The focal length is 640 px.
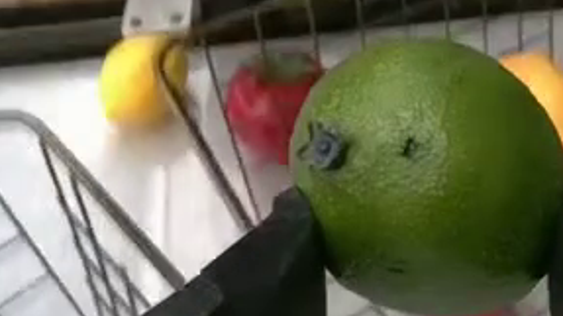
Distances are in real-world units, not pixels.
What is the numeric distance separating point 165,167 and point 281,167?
0.241 feet

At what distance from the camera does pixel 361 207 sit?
0.094 meters

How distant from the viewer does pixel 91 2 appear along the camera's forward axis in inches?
20.95

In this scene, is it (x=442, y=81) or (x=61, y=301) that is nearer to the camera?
(x=442, y=81)

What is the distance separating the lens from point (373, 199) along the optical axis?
9.3cm

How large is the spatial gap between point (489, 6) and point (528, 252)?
1.418 feet

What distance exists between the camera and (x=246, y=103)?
1.252 ft

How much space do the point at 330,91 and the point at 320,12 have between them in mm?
400

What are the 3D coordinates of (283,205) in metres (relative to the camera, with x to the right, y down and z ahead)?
(0.001, 0.007, 0.101)

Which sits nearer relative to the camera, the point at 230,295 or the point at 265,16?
the point at 230,295

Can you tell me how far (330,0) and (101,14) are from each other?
7.14 inches

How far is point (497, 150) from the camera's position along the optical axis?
0.091m

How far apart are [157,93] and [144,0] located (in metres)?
0.110

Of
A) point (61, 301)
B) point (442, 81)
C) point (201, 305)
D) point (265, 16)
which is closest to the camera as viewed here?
point (201, 305)

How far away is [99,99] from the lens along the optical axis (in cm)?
47.0

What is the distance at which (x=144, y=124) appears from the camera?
0.445m

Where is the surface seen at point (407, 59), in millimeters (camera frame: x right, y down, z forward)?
(20, -16, 98)

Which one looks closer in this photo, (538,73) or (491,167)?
(491,167)

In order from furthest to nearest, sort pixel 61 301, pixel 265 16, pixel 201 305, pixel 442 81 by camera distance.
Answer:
pixel 265 16, pixel 61 301, pixel 442 81, pixel 201 305

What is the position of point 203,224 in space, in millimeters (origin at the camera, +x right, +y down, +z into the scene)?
(-44, 38, 385)

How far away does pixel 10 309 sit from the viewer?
365mm

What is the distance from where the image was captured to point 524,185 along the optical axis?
3.61 inches

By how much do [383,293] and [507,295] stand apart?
2.0 centimetres
